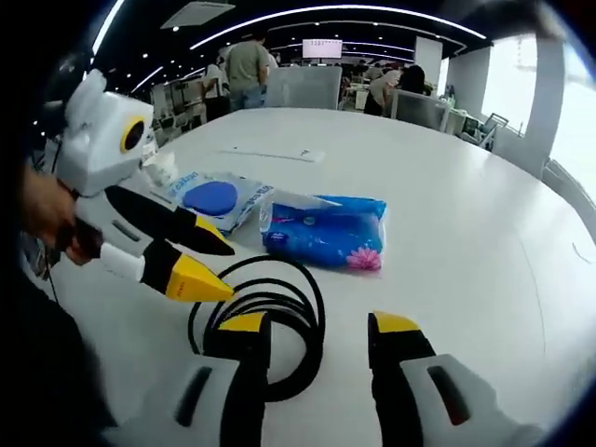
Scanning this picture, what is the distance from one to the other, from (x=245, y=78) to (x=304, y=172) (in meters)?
2.008

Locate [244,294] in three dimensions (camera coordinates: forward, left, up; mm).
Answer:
(187, 74, -70)

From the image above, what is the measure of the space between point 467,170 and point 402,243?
0.429 meters

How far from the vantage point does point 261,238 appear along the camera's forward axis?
24.4cm

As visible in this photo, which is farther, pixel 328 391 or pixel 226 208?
pixel 226 208

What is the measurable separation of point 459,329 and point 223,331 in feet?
0.723

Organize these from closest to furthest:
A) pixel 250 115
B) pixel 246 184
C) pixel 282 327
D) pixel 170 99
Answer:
pixel 282 327 → pixel 246 184 → pixel 250 115 → pixel 170 99

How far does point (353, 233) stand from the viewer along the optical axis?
21.3cm

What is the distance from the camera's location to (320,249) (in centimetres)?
20.8

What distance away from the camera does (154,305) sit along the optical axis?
162 mm

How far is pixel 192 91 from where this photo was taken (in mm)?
2938

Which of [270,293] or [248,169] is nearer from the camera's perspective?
[270,293]

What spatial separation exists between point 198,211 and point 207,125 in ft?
2.675

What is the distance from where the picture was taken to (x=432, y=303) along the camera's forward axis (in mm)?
176

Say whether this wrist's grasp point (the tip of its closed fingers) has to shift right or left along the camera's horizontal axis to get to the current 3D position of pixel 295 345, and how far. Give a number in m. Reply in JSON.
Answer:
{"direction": "left", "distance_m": 0.029}

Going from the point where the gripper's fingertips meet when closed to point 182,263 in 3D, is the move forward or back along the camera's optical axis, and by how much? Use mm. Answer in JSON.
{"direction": "back", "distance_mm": 23}

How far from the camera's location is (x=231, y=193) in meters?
0.295

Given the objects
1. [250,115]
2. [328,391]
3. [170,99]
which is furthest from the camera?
[170,99]

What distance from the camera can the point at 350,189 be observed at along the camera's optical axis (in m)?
0.328

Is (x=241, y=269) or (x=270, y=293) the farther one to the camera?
(x=241, y=269)

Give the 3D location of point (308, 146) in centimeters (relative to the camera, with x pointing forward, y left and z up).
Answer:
(47.0, 1.7, 20.4)

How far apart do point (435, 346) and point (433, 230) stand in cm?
17.2

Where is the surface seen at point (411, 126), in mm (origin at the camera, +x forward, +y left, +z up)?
(738, -436, 461)

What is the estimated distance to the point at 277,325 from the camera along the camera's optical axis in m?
0.166

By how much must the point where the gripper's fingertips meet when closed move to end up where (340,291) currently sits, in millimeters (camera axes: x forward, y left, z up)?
(65, -14, -10)

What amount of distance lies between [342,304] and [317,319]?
29 mm

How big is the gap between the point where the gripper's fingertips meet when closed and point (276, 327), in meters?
0.071
